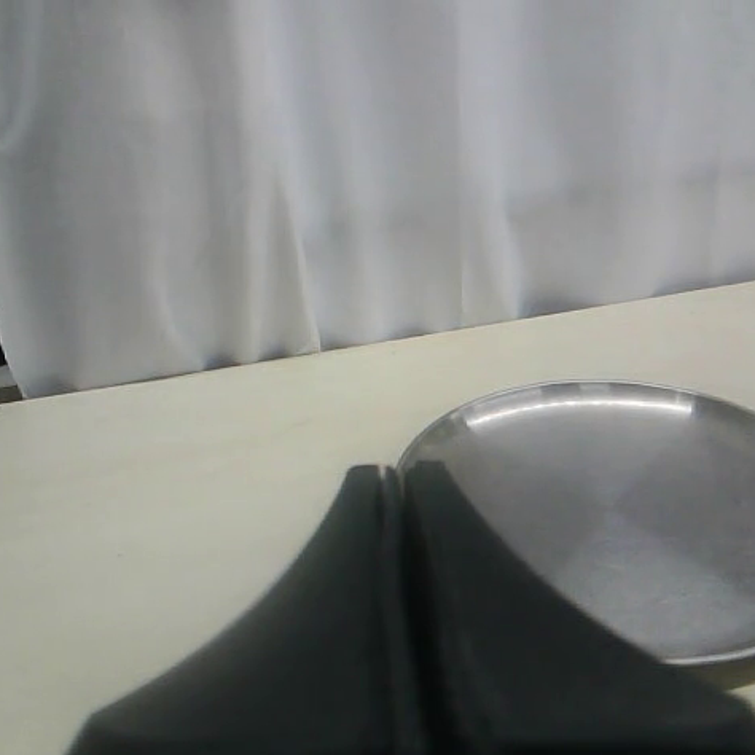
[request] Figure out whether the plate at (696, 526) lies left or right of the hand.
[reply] Right!
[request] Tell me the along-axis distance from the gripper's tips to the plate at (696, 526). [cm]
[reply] Looks like 26.4 centimetres.
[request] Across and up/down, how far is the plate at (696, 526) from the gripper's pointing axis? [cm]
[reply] Move 16.1 centimetres right and 16.8 centimetres down.
